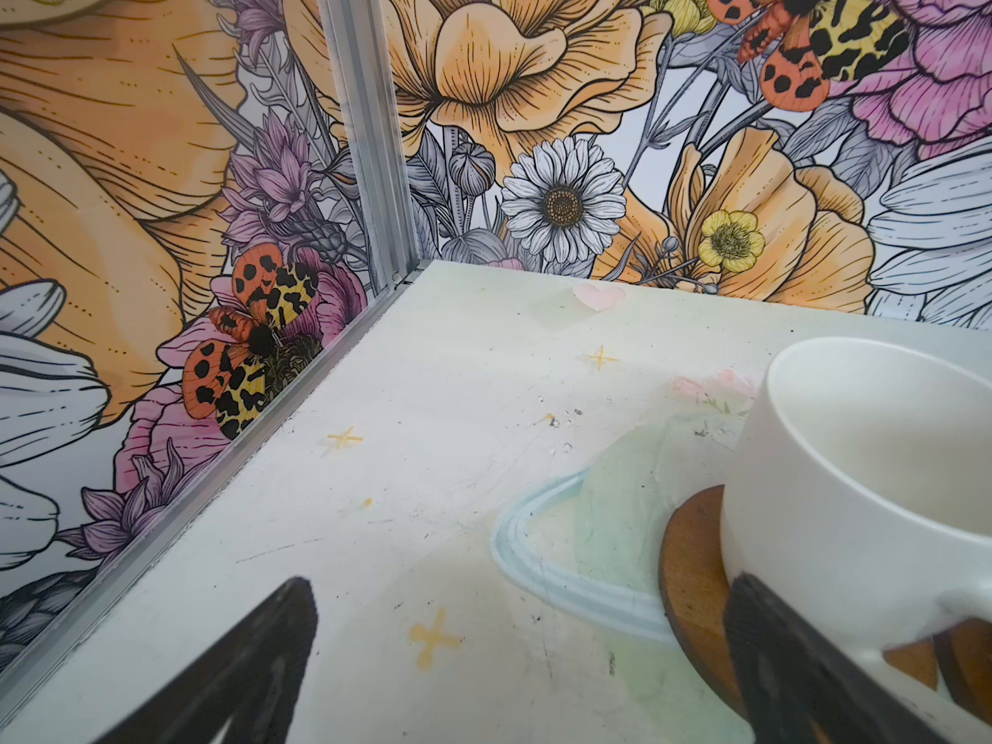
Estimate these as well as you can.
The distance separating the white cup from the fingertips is 15 centimetres.
